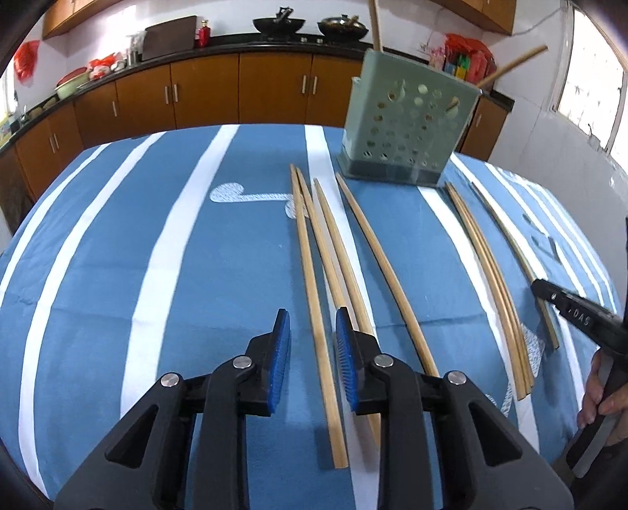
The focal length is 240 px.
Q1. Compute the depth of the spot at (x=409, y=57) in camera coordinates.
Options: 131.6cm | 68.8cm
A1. 131.6cm

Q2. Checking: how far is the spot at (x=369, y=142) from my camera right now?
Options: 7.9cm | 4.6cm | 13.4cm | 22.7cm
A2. 22.7cm

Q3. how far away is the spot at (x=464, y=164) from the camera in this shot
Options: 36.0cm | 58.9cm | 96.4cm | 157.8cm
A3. 36.0cm

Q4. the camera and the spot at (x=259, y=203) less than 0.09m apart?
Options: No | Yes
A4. No

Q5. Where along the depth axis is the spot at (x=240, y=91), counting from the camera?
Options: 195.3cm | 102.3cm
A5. 102.3cm

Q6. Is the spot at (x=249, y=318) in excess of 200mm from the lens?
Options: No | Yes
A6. No

